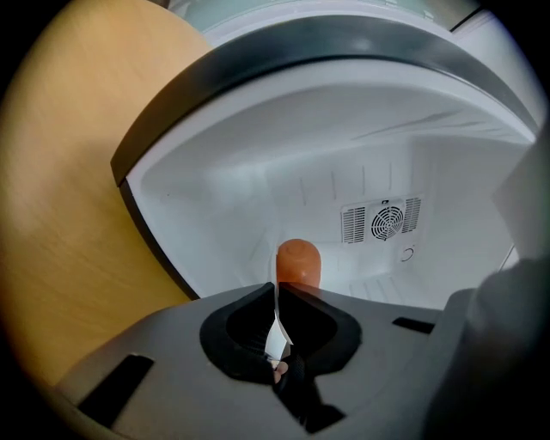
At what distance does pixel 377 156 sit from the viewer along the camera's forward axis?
0.185 m

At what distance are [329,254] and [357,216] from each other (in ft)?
0.375

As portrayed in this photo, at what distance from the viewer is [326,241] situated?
28.4 centimetres

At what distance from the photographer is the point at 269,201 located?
0.255 metres

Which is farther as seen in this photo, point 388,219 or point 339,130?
point 388,219

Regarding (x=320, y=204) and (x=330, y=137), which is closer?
(x=330, y=137)

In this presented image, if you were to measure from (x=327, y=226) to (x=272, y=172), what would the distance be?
16.0cm

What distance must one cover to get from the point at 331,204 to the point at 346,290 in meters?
0.243

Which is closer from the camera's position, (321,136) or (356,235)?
(321,136)

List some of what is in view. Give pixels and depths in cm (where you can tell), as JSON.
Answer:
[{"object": "white plate", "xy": [277, 331]}, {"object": "round fan grille", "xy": [387, 221], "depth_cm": 23.2}]

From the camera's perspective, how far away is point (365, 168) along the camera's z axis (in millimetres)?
199

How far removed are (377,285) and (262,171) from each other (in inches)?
15.87

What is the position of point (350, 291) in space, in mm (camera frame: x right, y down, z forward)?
(199, 192, 293)

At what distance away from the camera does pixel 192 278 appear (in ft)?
0.275

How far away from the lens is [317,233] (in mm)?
278

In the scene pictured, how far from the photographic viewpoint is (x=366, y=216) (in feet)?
0.790

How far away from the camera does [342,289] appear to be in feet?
1.013

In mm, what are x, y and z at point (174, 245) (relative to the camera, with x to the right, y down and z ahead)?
(-69, 17, 75)
